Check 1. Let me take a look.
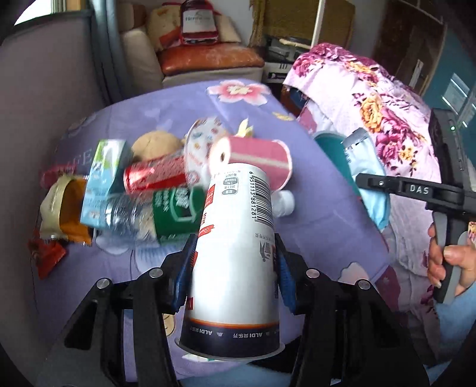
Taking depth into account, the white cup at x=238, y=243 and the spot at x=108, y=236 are 20.9 centimetres apart.
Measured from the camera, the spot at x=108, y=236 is 20.2 centimetres away.
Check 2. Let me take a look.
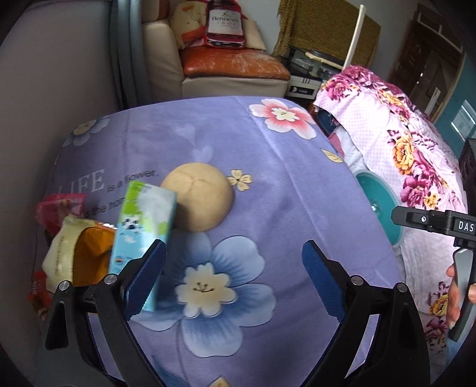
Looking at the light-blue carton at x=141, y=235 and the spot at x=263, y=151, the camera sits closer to the light-blue carton at x=141, y=235.
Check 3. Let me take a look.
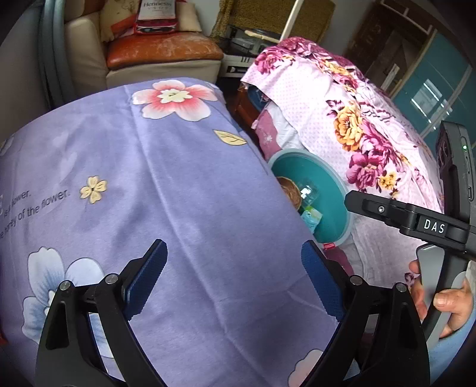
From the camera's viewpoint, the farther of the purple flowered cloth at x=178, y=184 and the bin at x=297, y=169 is the bin.
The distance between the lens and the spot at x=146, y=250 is 16.8 centimetres.
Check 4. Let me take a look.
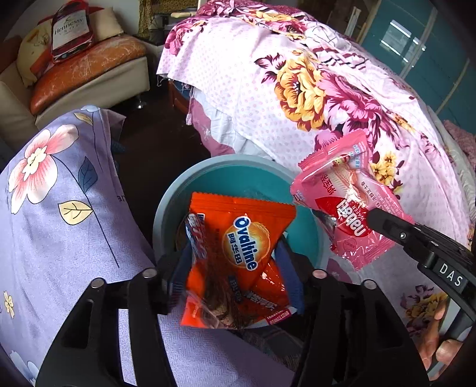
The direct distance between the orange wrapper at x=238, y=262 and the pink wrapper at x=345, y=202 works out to 10.0 centimetres.
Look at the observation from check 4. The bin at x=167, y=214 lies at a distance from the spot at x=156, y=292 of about 15.6 centimetres.
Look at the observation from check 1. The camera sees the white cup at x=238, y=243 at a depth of 9.0 centimetres.
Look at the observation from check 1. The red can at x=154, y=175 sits 20.8 centimetres from the camera.
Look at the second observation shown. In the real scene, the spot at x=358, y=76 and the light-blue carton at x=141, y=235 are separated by 97.3 centimetres, point to point.
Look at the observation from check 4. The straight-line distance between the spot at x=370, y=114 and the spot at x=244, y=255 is 25.8 centimetres.
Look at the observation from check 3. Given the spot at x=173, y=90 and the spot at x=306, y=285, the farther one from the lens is the spot at x=173, y=90.
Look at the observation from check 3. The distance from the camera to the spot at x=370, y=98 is 40.7 centimetres.
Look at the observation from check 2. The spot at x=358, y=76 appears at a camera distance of 56.2 centimetres.
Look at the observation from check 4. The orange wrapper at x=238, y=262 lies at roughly 11.9 centimetres from the camera.
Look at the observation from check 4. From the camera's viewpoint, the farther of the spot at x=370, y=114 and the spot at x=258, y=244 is the spot at x=370, y=114.
